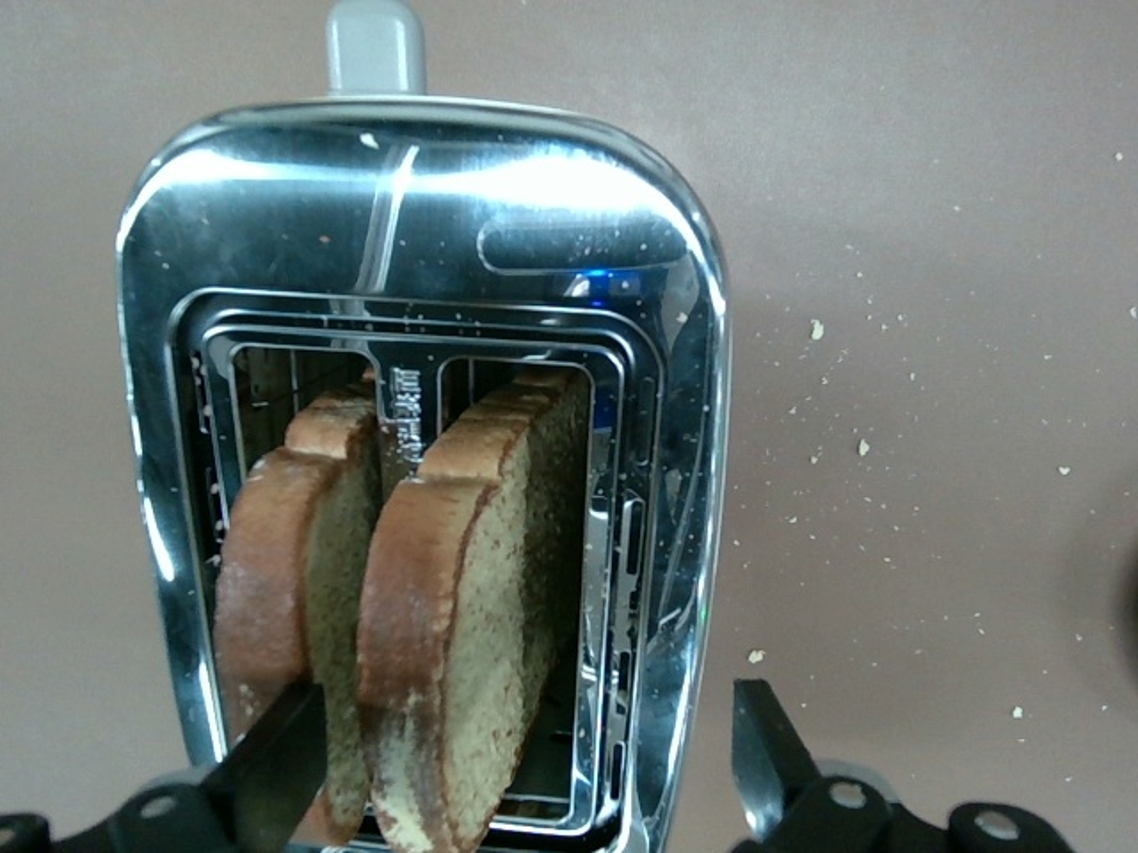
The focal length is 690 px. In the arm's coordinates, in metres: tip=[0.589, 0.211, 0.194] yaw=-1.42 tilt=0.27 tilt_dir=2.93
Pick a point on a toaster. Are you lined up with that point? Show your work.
Toaster: pixel (427, 180)
Spot straight below the gripper: (546, 625)
Offset right in the picture ≈ -0.021 m
Offset up in the picture ≈ 0.116 m
Picture right, in the arm's axes = (cos(yaw), sin(yaw)) = (cos(-1.42), sin(-1.42)) = (0.150, -0.989)
Picture up, in the arm's axes = (-sin(yaw), cos(yaw)) = (0.989, 0.150)
Move = offset right · picture right + offset up · picture up = -0.021 · (0.150, -0.989) + 0.116 · (0.989, 0.150) = (0.112, 0.038) m
Goal = tip + move = (0.589, 0.211) + (0.112, 0.038) = (0.701, 0.249) m
Length of the move = √(0.112² + 0.038²) = 0.118 m
Lined up (within 0.02 m)? 0.118 ≥ 0.02, so no
